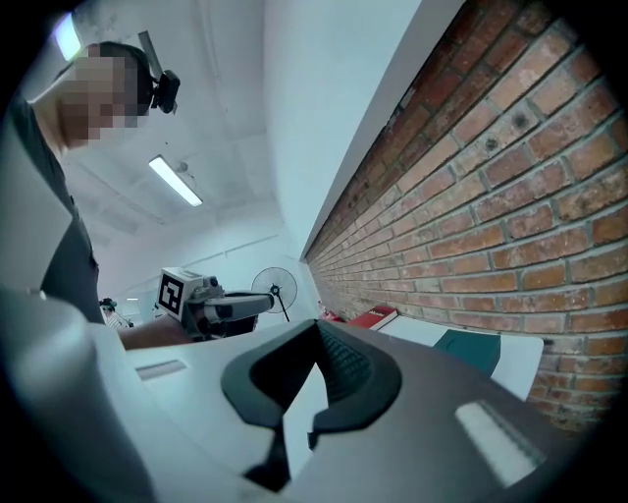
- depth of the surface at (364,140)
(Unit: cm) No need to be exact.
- around 40 cm
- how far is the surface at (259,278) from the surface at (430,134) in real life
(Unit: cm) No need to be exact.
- around 272 cm
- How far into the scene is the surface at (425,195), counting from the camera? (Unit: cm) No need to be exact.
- around 37 cm
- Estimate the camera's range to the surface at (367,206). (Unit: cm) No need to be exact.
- around 65 cm
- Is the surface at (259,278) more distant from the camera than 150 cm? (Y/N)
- Y
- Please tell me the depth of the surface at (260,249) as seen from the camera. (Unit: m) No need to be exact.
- around 3.03 m
